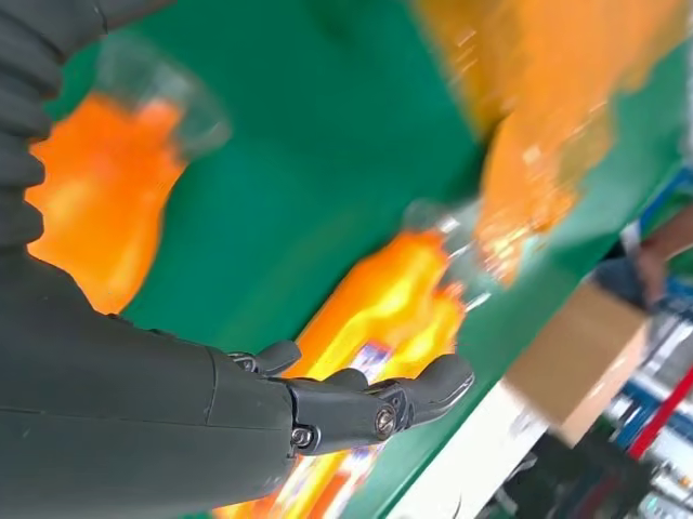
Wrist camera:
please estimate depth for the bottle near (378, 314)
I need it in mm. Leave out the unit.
369
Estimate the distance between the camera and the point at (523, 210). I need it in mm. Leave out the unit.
512
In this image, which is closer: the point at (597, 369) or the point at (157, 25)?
point at (157, 25)
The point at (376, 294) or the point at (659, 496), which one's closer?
point at (376, 294)
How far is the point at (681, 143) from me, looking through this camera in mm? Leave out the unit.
755
